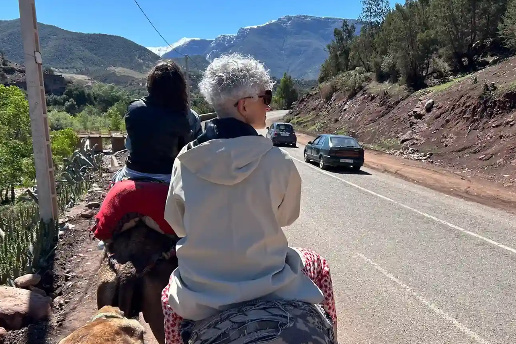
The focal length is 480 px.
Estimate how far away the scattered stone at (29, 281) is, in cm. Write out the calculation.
Edges: (14, 283), (41, 277)
True span ≈ 36.8 cm
Span in pixels = sqrt((41 - 14)^2 + (283 - 277)^2) = 28 px
Depth = focal length * true span / span in pixels = 480 * 36.8 / 28 = 630.9 cm
